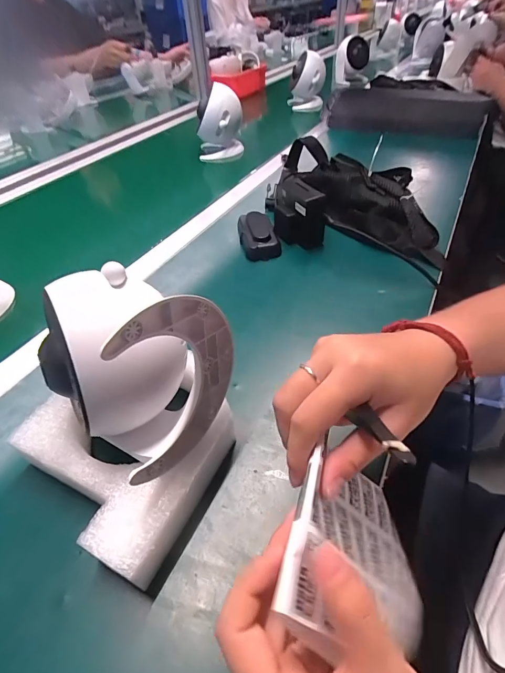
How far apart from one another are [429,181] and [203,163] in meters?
0.483

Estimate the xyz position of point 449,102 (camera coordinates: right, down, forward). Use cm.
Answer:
(43.9, -52.2, 80.7)

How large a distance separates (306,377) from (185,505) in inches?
4.71

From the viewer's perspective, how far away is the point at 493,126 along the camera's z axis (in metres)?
1.143

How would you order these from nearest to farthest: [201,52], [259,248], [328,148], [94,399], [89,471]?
[94,399], [89,471], [259,248], [328,148], [201,52]

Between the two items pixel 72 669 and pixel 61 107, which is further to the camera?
pixel 61 107

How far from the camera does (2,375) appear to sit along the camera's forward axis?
368 millimetres

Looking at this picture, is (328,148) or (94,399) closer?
(94,399)

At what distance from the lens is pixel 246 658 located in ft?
0.491

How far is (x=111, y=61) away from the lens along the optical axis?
1259mm

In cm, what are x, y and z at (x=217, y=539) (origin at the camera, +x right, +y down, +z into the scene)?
(-2.5, 14.2, 25.2)

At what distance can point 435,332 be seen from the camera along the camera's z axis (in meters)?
0.239

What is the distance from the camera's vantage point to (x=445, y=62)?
1.086 m

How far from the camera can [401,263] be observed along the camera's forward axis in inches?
17.30

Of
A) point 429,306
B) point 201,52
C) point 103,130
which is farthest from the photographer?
point 103,130

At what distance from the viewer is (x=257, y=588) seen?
6.42 inches

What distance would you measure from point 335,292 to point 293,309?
0.064 metres

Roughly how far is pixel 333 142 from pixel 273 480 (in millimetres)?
868

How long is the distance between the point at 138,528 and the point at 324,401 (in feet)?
0.463

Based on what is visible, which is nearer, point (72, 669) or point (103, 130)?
point (72, 669)

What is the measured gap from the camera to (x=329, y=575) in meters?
0.153

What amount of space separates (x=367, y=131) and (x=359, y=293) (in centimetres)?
63.6

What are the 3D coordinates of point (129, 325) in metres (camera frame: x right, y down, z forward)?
(-0.064, -0.006, 0.188)
